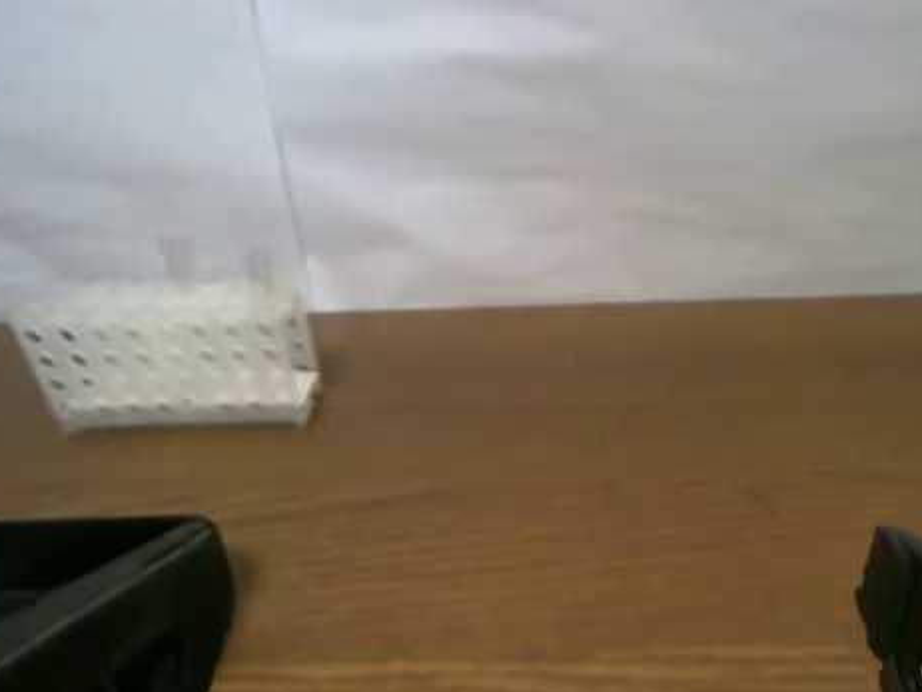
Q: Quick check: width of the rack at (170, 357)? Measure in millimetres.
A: approximately 102 mm
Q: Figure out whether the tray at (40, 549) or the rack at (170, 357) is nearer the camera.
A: the tray
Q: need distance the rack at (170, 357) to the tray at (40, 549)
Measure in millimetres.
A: approximately 150 mm
